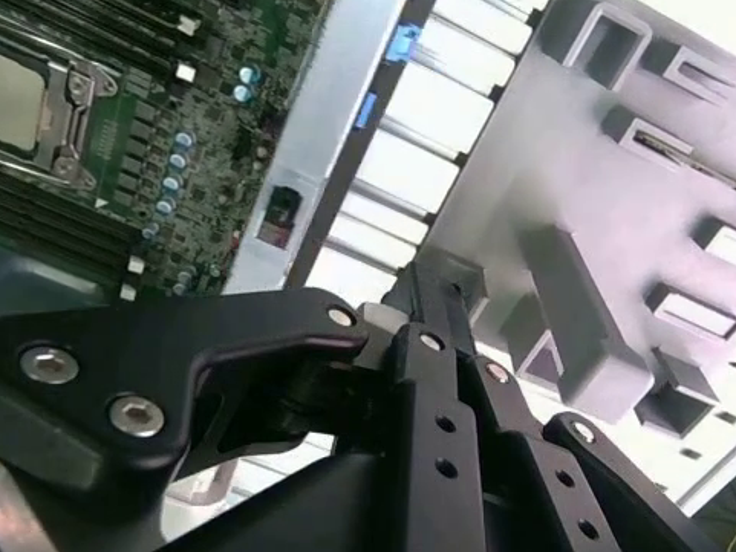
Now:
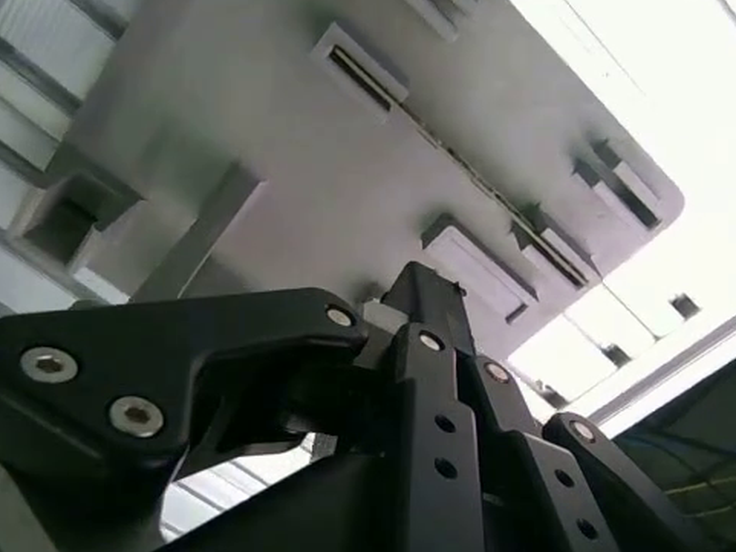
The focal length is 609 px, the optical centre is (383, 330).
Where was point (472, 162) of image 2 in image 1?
[729, 176]
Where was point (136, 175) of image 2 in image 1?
[480, 252]
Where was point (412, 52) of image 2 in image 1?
[676, 115]
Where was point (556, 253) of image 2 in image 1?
out of view
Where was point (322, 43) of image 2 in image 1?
[629, 133]
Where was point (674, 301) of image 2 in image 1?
out of view
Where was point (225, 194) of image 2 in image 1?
[565, 250]
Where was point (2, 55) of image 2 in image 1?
[381, 199]
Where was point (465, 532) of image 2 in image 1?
on the gripper
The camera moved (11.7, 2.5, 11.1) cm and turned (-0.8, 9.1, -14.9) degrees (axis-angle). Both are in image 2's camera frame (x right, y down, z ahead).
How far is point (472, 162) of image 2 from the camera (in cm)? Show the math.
In image 1: (729, 176)
Lens distortion: small
Corrected for the turn = (729, 176) rotated by (0.8, -9.1, 14.9) degrees = (638, 255)
Parallax in x = 638 - 472 = 166 px
Pixels from centre = 638 - 383 = 255 px
Depth = (focal length · move right - pixels from centre · move ahead) / parallax = (609 · 11.7 - 255 · 11.1) / 166 = (7125.3 - 2830.5) / 166 = 4294.8 / 166 = 25.9 cm
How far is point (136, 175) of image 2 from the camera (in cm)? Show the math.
In image 1: (480, 252)
Lens distortion: small
Corrected for the turn = (480, 252) rotated by (0.8, -9.1, 14.9) degrees = (401, 259)
Parallax in x = 401 - 136 = 265 px
Pixels from centre = 401 - 383 = 18 px
Depth = (focal length · move right - pixels from centre · move ahead) / parallax = (609 · 11.7 - 18 · 11.1) / 265 = (7125.3 - 199.8) / 265 = 6925.5 / 265 = 26.1 cm
